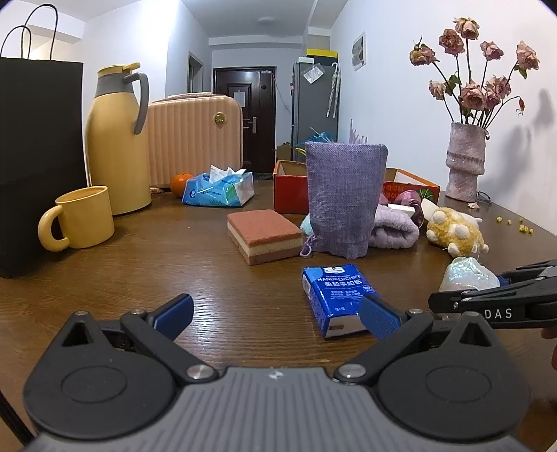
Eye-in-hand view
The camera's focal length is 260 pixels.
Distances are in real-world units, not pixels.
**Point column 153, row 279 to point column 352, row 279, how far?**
20.6 cm

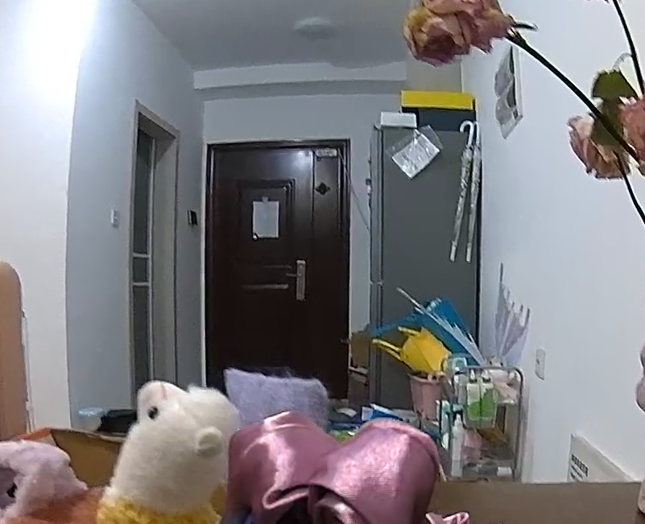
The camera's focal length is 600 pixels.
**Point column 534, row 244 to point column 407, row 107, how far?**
153.6 cm

